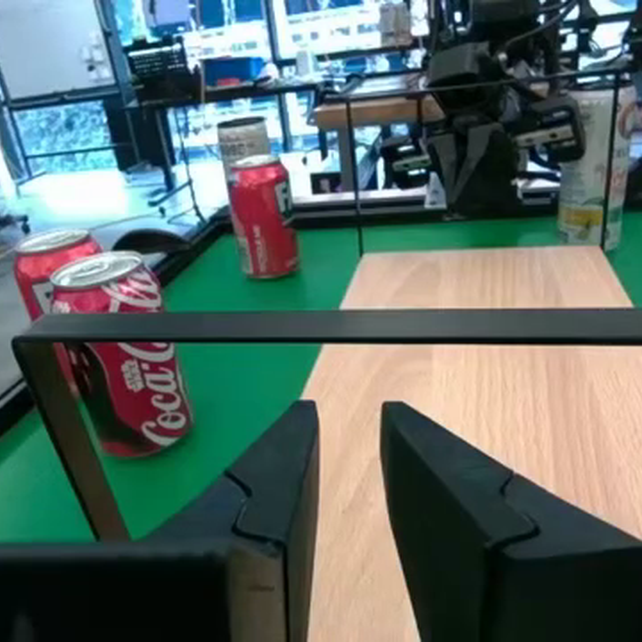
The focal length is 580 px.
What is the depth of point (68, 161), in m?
4.64
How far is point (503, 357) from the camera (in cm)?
33.4
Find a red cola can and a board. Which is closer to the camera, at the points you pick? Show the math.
Red cola can: at (263, 232), depth ~ 60.0 cm
Board: at (576, 412), depth ~ 27.9 cm
Comparison: 27.9 < 60.0
Answer: board
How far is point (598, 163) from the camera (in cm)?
52.7
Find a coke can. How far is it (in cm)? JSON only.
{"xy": [52, 248], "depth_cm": 40.5}
